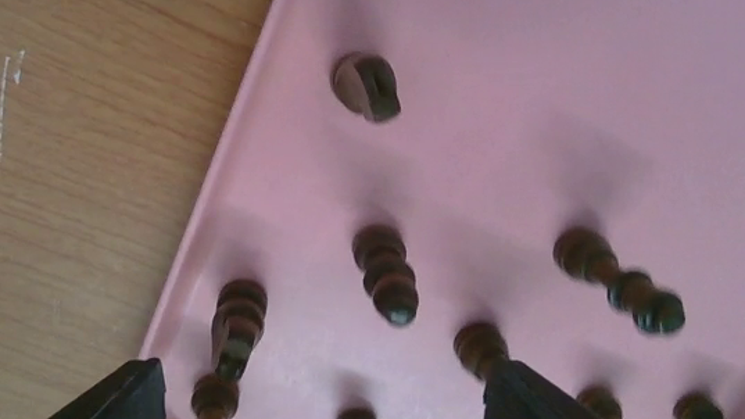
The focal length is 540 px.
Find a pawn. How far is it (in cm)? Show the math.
Pixel: (584, 257)
Edge pixels: (560, 236), (680, 328)
Size in the image = √((680 − 560)² + (328 − 236)²) = 151 px
Physical size ≈ 4.7 cm
Depth = focal length × physical size ÷ size in the image = 540 × 4.7 ÷ 151 = 16.8 cm
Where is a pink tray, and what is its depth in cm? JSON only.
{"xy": [569, 14], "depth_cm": 16.2}
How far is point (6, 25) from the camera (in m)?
0.155
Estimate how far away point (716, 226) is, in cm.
18.6
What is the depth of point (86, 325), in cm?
18.4
